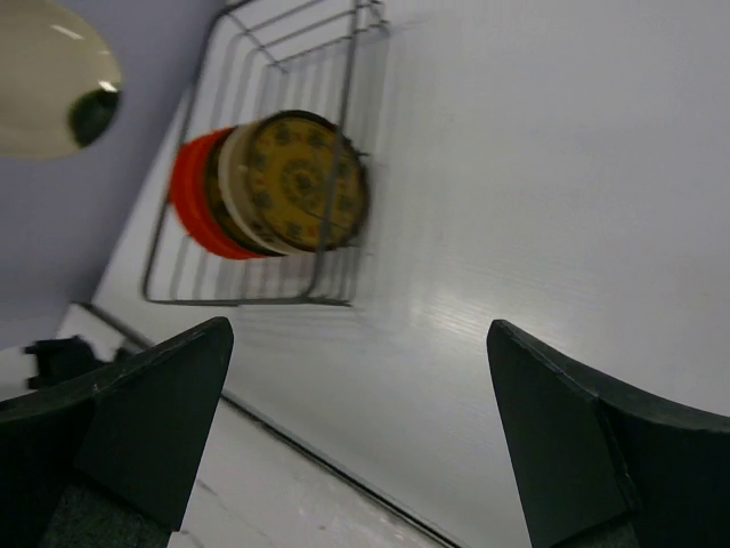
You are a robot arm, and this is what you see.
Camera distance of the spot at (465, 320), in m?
~0.410 m
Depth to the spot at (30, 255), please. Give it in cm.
~72.4 cm
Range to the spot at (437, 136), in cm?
~48.1 cm
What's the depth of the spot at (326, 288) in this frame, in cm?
~50.3 cm
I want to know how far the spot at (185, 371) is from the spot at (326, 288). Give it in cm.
~38.9 cm
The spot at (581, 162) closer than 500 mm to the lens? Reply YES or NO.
YES
